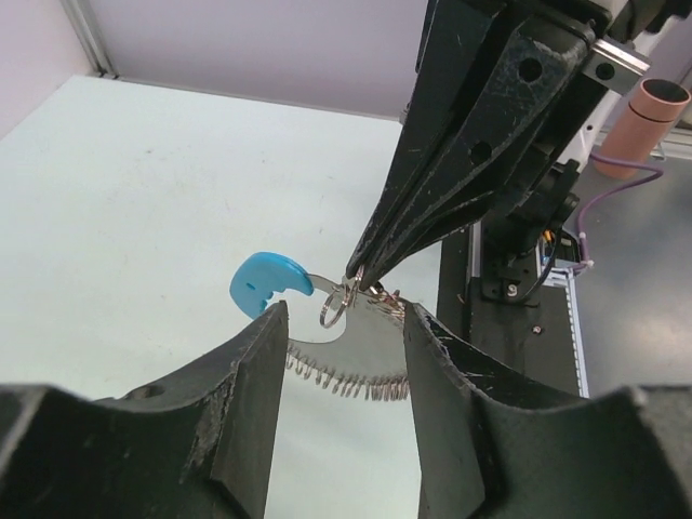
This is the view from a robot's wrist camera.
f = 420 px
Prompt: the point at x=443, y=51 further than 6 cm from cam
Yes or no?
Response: Yes.

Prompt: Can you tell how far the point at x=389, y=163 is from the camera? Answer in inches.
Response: From the lens, the point at x=389, y=163 is about 26.4 in away.

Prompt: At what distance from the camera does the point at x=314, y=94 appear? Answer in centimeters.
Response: The depth of the point at x=314, y=94 is 81.1 cm.

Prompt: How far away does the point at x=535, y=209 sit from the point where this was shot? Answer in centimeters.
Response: The point at x=535, y=209 is at a depth of 45.3 cm.

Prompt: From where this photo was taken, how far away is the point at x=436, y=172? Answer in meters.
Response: In camera coordinates, the point at x=436, y=172 has a depth of 0.172 m.

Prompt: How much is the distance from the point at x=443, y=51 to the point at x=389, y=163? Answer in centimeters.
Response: The Euclidean distance from the point at x=443, y=51 to the point at x=389, y=163 measures 52.3 cm.

